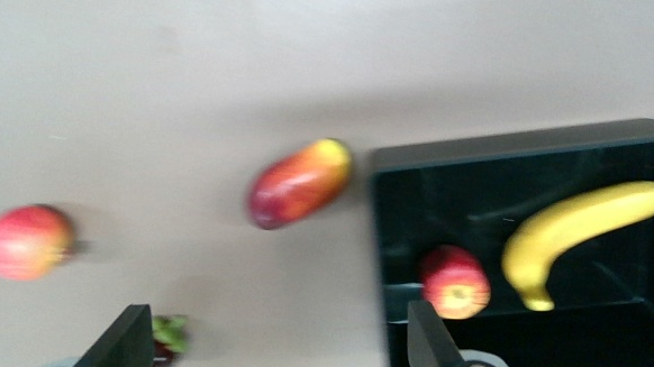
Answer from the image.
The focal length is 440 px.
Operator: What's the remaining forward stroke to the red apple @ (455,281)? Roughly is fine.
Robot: Approximately 0.27m
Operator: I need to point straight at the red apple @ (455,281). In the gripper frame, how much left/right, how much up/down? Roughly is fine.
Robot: Right 0.16m, then down 0.10m
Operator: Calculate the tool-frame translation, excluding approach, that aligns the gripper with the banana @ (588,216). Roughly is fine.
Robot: Right 0.29m, then down 0.03m
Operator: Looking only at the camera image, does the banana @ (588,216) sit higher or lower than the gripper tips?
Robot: Higher
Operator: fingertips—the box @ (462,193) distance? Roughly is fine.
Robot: Approximately 0.37m
